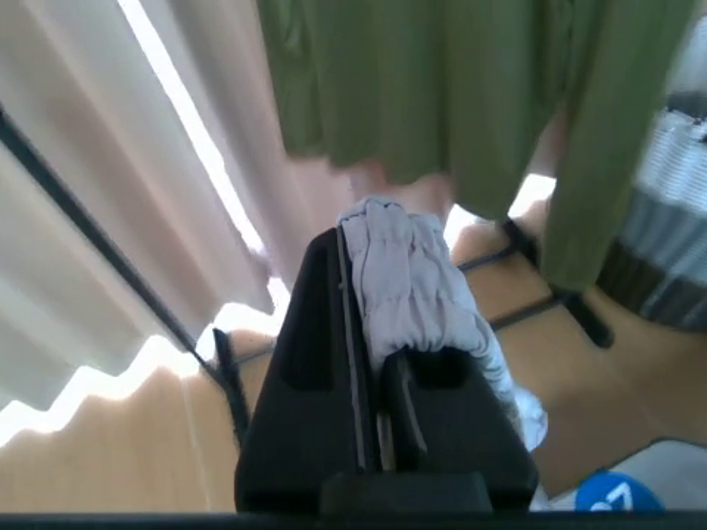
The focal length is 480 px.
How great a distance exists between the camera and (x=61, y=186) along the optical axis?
525mm

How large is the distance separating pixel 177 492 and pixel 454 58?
0.923 m

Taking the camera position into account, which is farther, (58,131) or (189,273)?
(189,273)

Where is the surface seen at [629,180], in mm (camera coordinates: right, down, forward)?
(316, -98, 576)

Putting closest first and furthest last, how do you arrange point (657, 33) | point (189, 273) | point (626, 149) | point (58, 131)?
point (657, 33) → point (626, 149) → point (58, 131) → point (189, 273)

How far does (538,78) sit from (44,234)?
795 millimetres

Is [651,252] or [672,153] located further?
[651,252]

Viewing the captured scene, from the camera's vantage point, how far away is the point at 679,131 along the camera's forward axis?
2.238 feet

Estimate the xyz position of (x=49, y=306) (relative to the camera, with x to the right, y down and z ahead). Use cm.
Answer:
(-57.0, 7.9, 86.4)

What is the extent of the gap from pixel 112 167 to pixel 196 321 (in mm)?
441

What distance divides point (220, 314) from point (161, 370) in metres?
0.194

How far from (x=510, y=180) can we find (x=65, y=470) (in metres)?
1.072

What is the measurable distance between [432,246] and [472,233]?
110.1cm

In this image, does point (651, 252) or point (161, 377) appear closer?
point (651, 252)

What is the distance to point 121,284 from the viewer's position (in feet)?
3.174

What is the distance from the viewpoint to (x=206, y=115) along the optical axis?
0.708 metres

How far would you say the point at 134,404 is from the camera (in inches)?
42.36

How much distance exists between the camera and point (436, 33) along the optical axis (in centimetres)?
55.3

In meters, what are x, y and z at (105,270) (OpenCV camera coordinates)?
(-0.493, 0.010, 0.925)

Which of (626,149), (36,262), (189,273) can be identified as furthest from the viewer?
(189,273)

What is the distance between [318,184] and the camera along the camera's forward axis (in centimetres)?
91.3

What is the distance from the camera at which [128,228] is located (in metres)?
0.836

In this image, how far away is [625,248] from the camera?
918 mm
